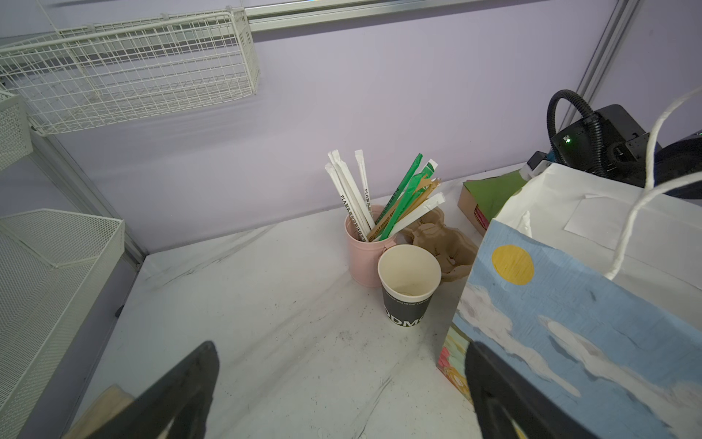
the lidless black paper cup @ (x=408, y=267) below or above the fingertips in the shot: Above.
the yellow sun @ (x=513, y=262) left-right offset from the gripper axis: Right 13.1 cm.
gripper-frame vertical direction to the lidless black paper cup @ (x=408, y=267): Down.
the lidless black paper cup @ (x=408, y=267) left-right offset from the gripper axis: Right 10.8 cm.
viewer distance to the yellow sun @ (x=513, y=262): 18.9 cm.
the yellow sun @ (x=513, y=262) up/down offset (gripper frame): Down 2.7 cm.
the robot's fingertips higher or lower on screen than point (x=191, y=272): Lower.
